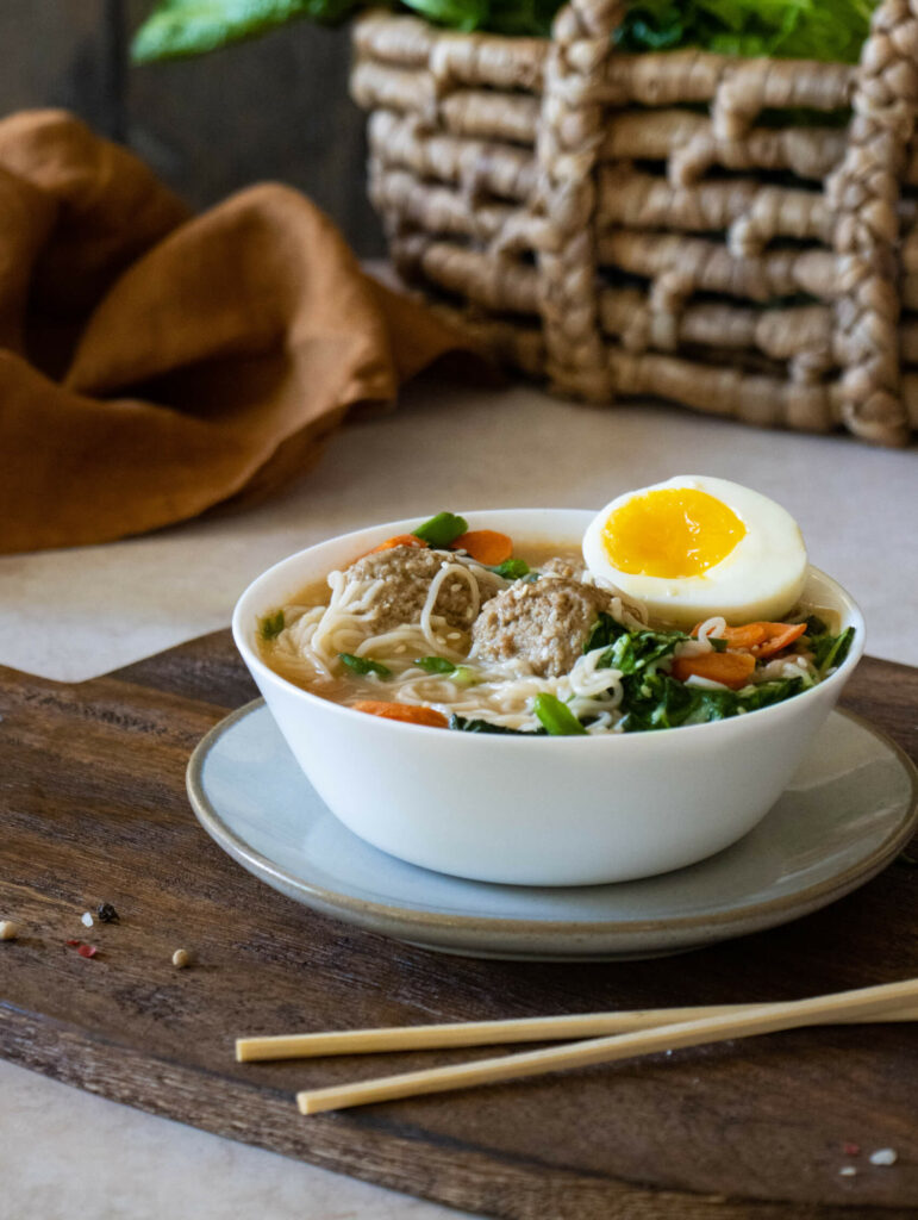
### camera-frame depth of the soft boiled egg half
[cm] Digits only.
60.5

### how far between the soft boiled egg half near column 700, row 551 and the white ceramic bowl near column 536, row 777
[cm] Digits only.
12.5

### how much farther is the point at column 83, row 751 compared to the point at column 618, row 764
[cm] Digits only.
12.4

